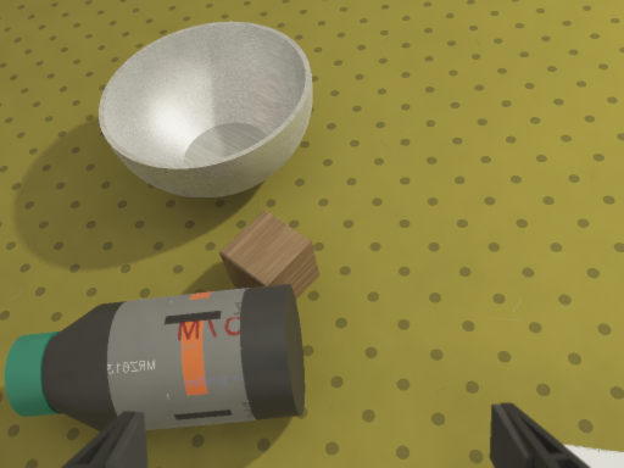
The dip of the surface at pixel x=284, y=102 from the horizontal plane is 51°.
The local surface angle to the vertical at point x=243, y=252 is 90°.
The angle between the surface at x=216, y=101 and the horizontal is 45°.
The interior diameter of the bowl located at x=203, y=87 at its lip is 9cm.
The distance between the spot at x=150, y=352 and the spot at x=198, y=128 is 15cm.
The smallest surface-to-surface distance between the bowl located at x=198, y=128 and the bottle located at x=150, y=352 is 5cm.
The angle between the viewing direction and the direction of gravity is 37°.
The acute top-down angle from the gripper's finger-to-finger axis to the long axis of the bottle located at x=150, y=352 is 2°.
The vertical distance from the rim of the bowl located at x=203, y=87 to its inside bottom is 4cm.
